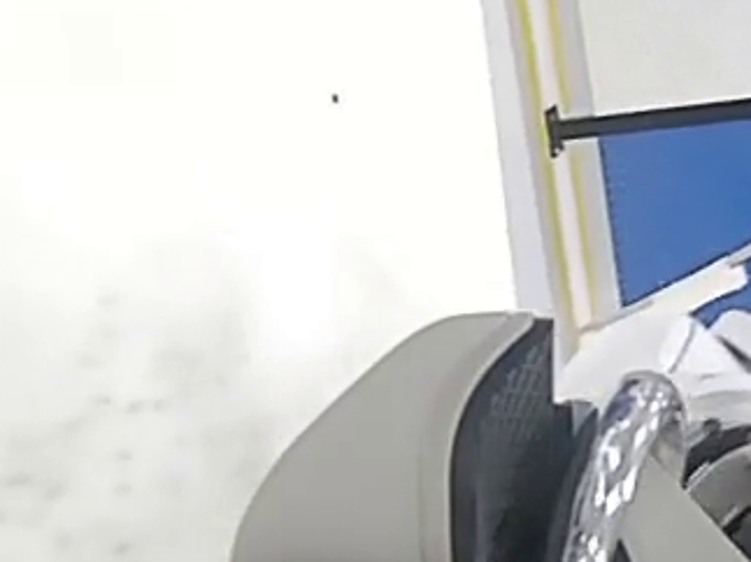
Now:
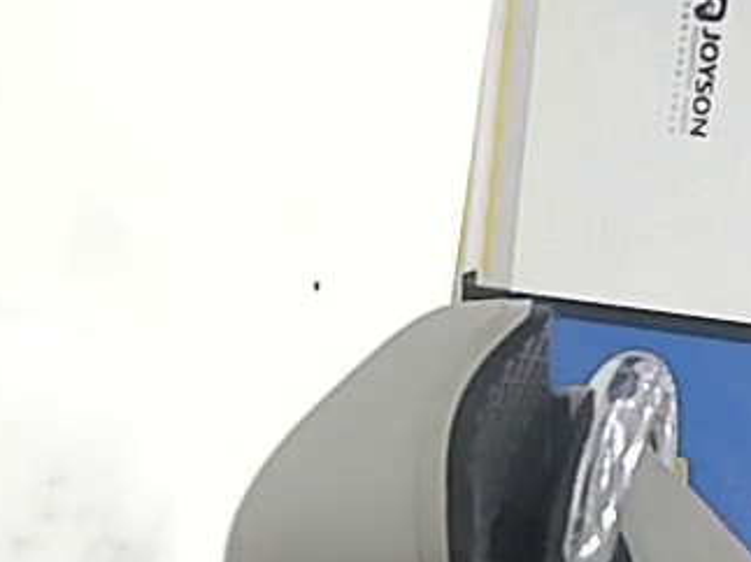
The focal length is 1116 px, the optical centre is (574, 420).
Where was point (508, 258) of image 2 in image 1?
[585, 85]
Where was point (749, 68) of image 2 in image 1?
out of view
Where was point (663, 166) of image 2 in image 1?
out of view
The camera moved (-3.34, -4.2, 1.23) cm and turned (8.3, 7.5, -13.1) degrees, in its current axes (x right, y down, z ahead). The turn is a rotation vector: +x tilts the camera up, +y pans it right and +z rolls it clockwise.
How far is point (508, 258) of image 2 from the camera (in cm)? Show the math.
Same point in image 1: (585, 85)
Lens distortion: small
Corrected for the turn = (585, 85) rotated by (-8.3, -7.5, 13.1) degrees = (497, 248)
Parallax in x = 497 - 508 = -11 px
Pixels from centre = 497 - 574 = -77 px
Depth = (focal length · move right - pixels from centre · move ahead) / parallax = (1116 · (-3.34) - (-77) · 1.23) / (-11) = (-3727.44 - (-94.71)) / (-11) = -3632.73 / (-11) = 330.2 cm
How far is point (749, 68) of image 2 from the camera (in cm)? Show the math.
Same point in image 1: out of view, so can't triangulate
Depth by eye ≈ 305.0 cm
